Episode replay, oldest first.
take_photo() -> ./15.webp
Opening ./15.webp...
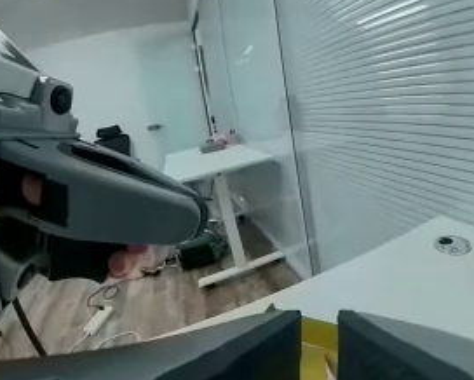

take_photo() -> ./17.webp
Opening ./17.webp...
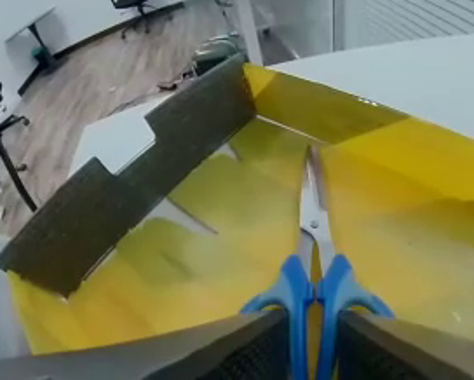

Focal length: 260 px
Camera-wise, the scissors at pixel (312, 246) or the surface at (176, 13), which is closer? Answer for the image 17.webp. scissors at pixel (312, 246)
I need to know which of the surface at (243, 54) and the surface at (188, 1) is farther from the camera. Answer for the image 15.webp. surface at (188, 1)
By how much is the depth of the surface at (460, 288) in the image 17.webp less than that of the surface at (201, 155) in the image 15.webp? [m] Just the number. 1.9
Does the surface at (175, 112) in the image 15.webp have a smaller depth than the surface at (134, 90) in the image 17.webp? no
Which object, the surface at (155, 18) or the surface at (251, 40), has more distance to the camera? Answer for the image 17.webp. surface at (155, 18)
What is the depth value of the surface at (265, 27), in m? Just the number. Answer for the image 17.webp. 2.2
